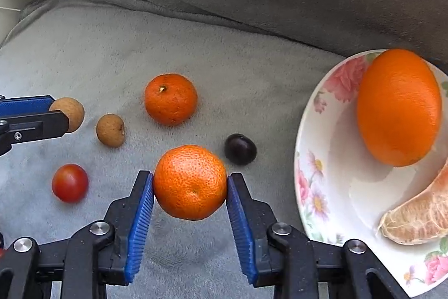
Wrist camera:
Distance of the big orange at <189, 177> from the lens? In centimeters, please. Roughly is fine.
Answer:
11
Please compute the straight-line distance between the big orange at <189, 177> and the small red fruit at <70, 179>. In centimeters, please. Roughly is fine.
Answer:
13
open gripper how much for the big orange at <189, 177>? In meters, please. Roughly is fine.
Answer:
0.03
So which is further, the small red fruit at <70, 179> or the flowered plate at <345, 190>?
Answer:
small red fruit
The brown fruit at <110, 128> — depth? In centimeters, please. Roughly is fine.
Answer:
20
